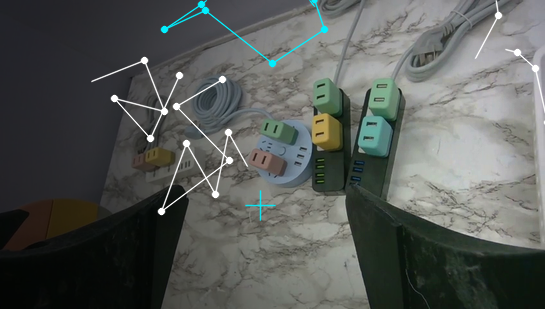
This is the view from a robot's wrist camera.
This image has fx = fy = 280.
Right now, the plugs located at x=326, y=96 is 25.7 centimeters from the gripper tips.
